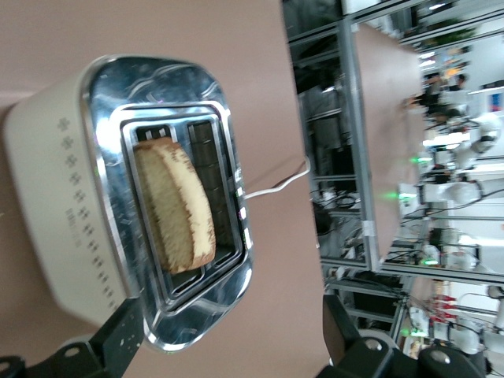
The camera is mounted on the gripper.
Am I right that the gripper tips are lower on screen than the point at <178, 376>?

No.

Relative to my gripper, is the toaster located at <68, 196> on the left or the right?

Left.

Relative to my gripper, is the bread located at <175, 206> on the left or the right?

Left.

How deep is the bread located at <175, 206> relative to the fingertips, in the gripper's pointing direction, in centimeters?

Around 5.3 centimeters.

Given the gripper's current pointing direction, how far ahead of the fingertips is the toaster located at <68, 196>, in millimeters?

Around 73 millimeters.

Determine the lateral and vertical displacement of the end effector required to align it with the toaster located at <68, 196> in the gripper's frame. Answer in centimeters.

Left 12.9 centimeters; up 4.7 centimeters.

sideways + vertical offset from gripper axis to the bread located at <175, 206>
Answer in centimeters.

Left 4.3 centimeters; up 4.2 centimeters.

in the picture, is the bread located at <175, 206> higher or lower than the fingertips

Higher.

